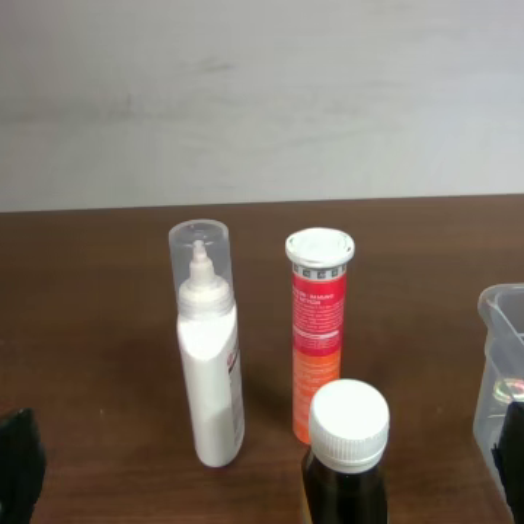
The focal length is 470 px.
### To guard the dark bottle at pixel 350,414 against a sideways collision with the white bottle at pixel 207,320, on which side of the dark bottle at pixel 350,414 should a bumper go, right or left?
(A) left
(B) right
A

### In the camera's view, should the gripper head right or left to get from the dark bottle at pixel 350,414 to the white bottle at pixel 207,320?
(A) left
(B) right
A

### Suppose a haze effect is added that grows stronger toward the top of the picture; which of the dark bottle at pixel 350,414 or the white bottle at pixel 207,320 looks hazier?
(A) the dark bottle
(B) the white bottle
B

